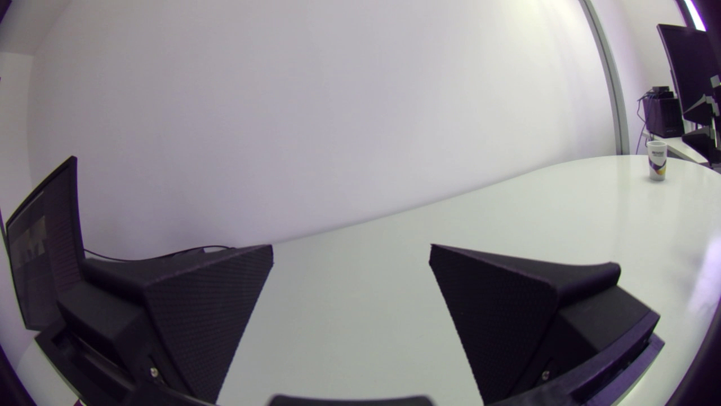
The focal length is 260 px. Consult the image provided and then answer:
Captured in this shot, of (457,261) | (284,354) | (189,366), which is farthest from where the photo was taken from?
(284,354)

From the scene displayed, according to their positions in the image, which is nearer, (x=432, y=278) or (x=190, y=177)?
(x=432, y=278)

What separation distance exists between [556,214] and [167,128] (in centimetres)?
120.0

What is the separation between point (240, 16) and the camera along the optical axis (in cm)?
68.9

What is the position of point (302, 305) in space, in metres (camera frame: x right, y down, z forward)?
(-0.085, 0.218, 0.421)

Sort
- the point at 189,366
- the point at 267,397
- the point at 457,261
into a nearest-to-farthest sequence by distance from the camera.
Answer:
the point at 189,366, the point at 457,261, the point at 267,397

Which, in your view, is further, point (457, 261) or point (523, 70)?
point (523, 70)

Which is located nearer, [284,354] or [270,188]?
[284,354]

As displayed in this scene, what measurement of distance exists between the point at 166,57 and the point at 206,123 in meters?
0.35

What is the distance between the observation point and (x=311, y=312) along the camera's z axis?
394 mm

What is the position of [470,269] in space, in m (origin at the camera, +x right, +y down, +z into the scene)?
(0.041, 0.028, 0.076)

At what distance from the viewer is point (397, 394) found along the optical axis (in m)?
0.20

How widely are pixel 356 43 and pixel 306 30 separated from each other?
169 mm

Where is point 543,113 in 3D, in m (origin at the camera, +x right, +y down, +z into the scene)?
(0.767, -0.282, 0.771)

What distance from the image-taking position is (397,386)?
21.1cm

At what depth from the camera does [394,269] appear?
1.542ft

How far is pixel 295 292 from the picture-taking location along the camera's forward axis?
474 millimetres

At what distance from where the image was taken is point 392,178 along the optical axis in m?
0.80

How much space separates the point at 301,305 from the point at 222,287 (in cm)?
40.1

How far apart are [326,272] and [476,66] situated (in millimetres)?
801

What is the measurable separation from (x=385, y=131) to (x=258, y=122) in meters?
0.40

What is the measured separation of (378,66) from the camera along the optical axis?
0.74 metres

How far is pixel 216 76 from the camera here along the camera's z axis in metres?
0.72
